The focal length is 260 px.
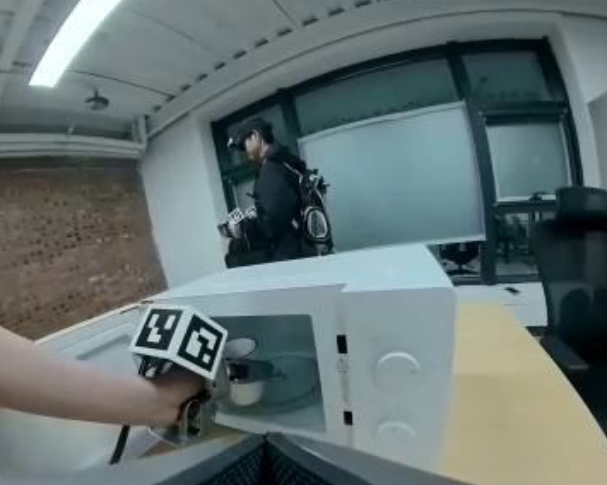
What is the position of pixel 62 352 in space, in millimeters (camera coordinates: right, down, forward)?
(-319, 127, 233)

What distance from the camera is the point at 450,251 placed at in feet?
7.565

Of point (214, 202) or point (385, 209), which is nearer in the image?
point (385, 209)

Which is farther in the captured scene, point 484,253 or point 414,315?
point 484,253

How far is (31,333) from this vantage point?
60.30 inches

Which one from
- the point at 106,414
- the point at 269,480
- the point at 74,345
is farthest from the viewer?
the point at 74,345

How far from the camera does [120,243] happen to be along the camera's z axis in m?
2.647

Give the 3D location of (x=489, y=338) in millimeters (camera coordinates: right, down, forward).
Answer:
(460, 205, 536)

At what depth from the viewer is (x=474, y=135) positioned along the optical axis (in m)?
2.084

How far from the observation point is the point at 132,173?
2.945 metres

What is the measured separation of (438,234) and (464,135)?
0.906 meters

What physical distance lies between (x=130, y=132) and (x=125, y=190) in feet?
2.425

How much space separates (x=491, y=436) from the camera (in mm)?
255

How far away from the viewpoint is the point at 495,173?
208.2 cm

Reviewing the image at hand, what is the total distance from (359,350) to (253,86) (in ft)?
9.375

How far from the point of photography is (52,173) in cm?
202.3

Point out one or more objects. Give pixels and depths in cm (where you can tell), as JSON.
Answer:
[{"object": "cup", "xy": [241, 378], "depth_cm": 31.7}, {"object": "person", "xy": [277, 197]}]

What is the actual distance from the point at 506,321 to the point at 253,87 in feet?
9.157
